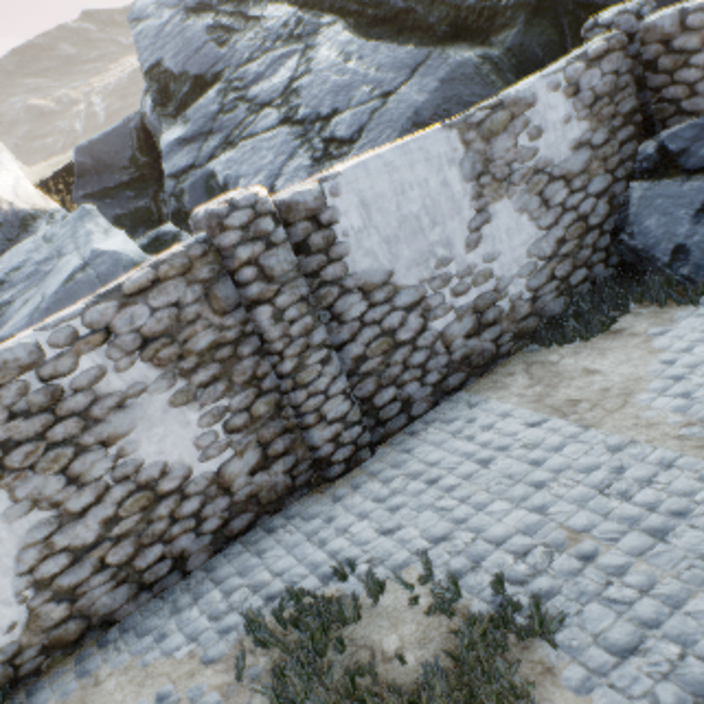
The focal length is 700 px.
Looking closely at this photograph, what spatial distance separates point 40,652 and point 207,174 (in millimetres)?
8489

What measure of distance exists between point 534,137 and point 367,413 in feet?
12.9

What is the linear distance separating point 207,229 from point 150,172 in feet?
38.4

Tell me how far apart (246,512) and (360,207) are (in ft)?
11.5

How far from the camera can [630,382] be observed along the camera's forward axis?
24.6ft

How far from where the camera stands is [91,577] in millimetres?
6681

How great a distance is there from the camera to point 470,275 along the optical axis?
28.1 ft

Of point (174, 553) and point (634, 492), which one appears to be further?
point (174, 553)

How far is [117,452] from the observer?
667 cm

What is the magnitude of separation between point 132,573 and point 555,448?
14.4 feet

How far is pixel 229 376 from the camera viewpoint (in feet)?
23.4

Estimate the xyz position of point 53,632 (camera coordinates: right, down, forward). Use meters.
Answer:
(-2.91, 2.74, 6.56)

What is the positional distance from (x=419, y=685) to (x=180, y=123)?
1211 centimetres

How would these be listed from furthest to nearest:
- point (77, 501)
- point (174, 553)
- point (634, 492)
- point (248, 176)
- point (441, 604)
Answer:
point (248, 176) > point (174, 553) > point (77, 501) > point (634, 492) > point (441, 604)

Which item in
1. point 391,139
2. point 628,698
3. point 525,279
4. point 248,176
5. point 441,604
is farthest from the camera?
point 248,176

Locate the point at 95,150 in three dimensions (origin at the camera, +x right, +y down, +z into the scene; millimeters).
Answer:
(-6482, -5027, 17708)

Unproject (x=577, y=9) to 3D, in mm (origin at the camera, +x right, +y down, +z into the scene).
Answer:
(3550, -5381, 11637)

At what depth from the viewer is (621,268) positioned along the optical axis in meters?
9.81

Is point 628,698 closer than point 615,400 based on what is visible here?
Yes

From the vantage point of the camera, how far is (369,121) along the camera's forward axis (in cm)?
1089

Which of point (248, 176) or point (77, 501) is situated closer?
point (77, 501)

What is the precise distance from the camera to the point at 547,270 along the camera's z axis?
9179mm

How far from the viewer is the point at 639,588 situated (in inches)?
197
